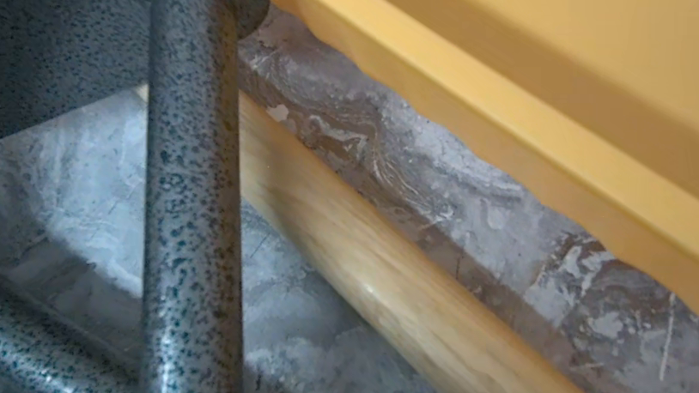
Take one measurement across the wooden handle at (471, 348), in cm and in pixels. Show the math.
Real size ≈ 2.2 cm
Opposite edges: (436, 388), (498, 318)
Apparent size = sqrt((498 - 436)^2 + (388 - 318)^2) = 94 px
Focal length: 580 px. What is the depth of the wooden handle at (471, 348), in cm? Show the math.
Distance = focal length * real size / apparent size = 580 * 2.2 / 94 = 13.6 cm
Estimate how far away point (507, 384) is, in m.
0.135
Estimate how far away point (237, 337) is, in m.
0.107
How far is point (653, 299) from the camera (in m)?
0.156
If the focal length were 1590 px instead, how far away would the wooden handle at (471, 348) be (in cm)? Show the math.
Distance = focal length * real size / apparent size = 1590 * 2.2 / 94 = 37.2 cm
